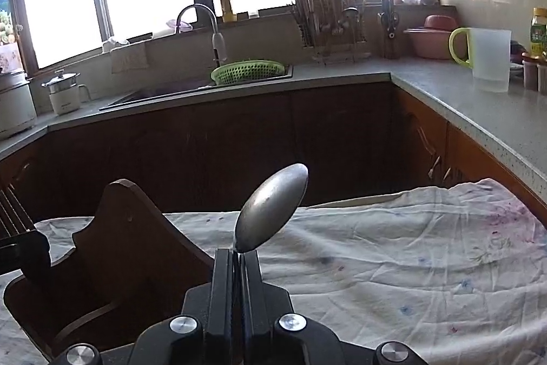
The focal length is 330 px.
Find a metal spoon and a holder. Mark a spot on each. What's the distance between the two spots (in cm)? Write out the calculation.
Metal spoon: pixel (271, 205), depth ≈ 12.1 cm
Holder: pixel (127, 261), depth ≈ 15.0 cm
Gap across the image ≈ 7.1 cm
Depth gap = 15.0 - 12.1 = 2.9 cm
Straight-line distance = sqrt(gap across the image^2 + depth gap^2) = sqrt(7.1^2 + 2.9^2) = 7.7 cm
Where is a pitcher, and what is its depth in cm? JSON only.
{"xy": [489, 60], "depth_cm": 56.4}
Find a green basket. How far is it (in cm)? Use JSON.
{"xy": [249, 71], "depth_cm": 113.3}
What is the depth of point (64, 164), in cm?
133.0
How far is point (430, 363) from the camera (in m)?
0.175
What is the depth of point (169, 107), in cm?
114.5
